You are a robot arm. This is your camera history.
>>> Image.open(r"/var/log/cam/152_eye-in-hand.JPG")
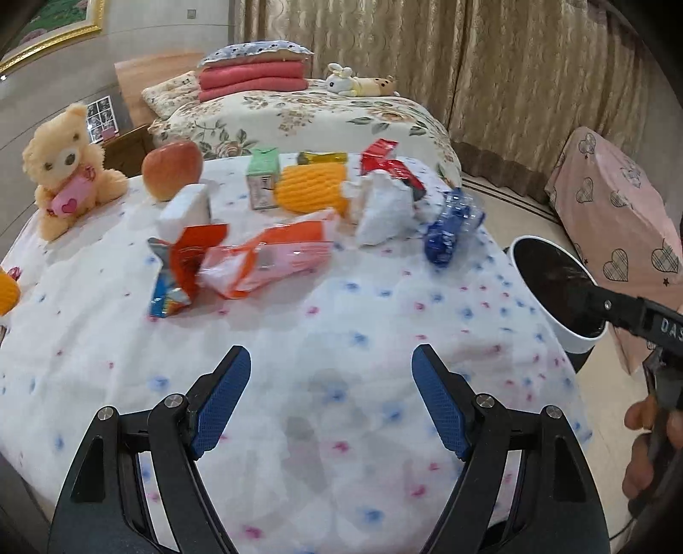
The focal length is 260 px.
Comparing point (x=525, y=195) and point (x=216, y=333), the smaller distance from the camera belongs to point (x=216, y=333).
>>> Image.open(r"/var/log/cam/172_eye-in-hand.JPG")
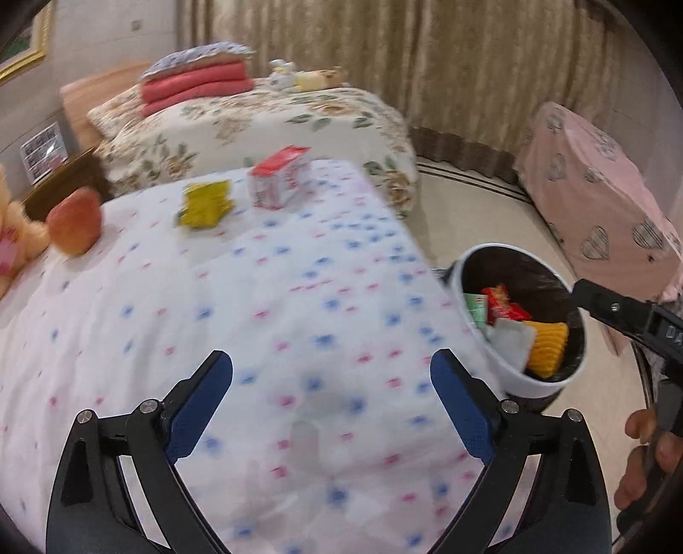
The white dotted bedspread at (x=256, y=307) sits 194 mm from the camera.
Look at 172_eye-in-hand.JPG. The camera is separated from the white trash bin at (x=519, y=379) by 172 mm.
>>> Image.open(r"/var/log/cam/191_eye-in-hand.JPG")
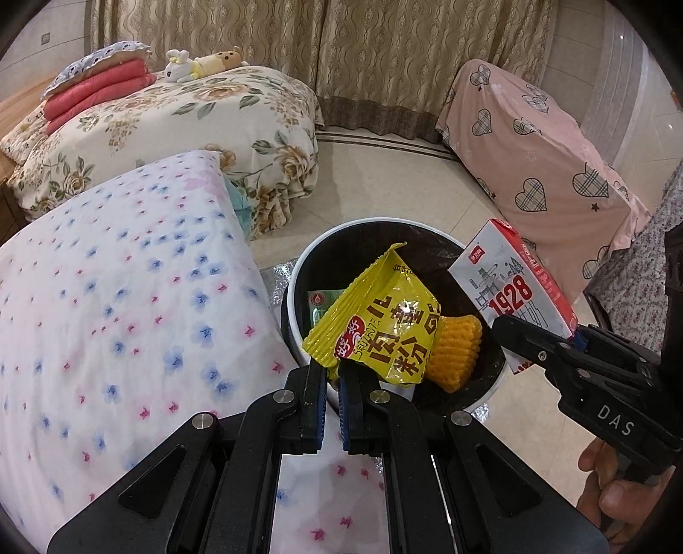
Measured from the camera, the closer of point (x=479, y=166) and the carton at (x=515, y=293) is the carton at (x=515, y=293).
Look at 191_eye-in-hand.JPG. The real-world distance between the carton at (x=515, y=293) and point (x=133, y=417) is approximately 231 mm.
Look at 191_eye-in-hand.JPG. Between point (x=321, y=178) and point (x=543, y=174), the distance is 1130 mm.
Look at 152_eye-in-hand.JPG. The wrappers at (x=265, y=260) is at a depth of 177 mm.
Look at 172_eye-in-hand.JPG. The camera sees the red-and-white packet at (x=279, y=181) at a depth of 272 mm.
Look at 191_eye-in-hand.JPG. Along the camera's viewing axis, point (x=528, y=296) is 113 mm out.
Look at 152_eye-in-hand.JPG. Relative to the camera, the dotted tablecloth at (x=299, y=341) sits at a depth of 173 mm.
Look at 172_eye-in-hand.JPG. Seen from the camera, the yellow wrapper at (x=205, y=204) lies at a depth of 239 mm.
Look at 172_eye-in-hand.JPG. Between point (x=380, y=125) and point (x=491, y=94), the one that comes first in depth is point (x=380, y=125).
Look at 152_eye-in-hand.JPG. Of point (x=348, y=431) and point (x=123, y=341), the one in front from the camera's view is point (x=348, y=431).
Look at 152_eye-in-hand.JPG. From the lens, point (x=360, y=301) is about 200 mm away.
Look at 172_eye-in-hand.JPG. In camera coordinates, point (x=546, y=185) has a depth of 1206 mm.
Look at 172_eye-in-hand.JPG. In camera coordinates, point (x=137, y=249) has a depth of 240 mm.
